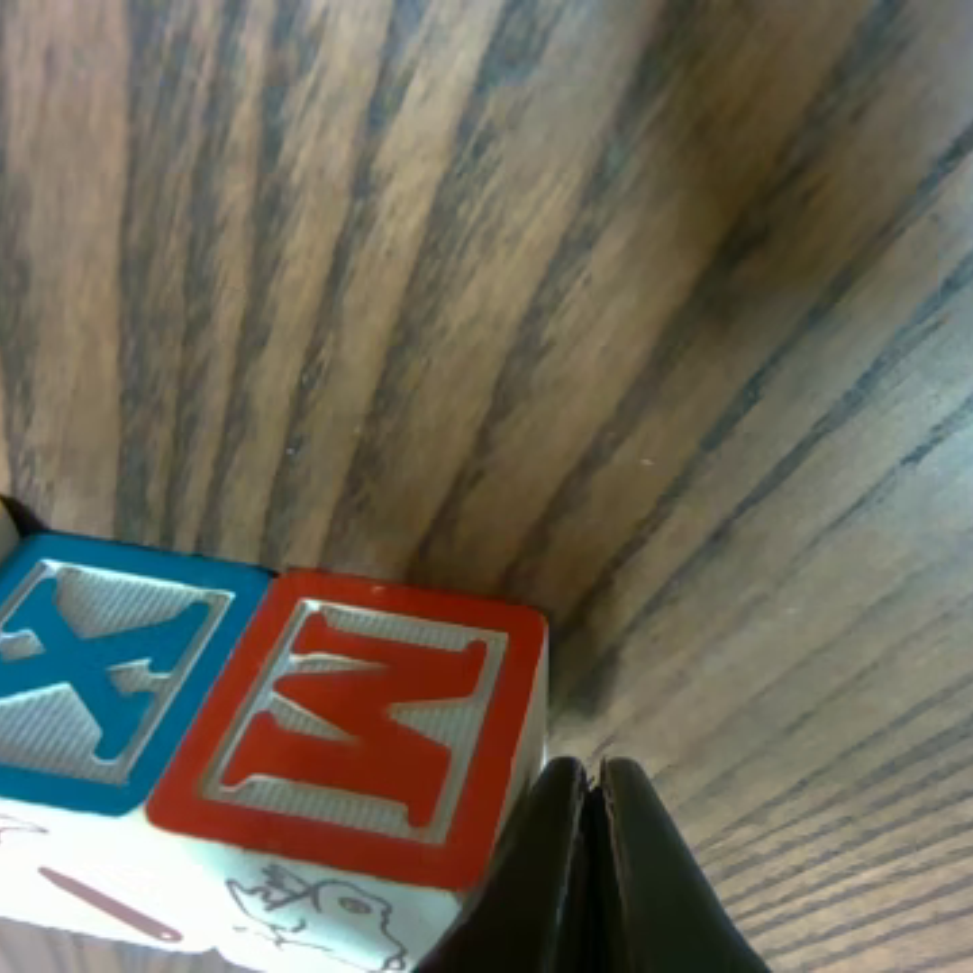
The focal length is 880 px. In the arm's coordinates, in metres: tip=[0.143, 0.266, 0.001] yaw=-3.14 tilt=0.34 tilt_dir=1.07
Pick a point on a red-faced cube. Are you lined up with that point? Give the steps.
Red-faced cube: at (360, 755)
Going straight down, the gripper lands at: (598, 717)
Offset right in the picture ≈ -0.019 m
Offset up in the picture ≈ 0.018 m (as if seen from straight overhead; perspective puts the point's pixel below the landing spot)
Picture right, in the arm's axes = (cos(yaw), sin(yaw)) = (cos(-3.14), sin(-3.14)) = (-1.000, -0.002)
Picture up, in the arm's axes = (-sin(yaw), cos(yaw)) = (0.002, -1.000)
Move = offset right × picture right + offset up × picture up = -0.019 × (-1.000, -0.002) + 0.018 × (0.002, -1.000) = (0.019, -0.018) m
Target = tip + move = (0.143, 0.266) + (0.019, -0.018) = (0.162, 0.248) m
Distance to move = √(0.019² + (-0.018)²) = 0.026 m
Lined up (within 0.02 m)? 0.026 ≥ 0.02, so no
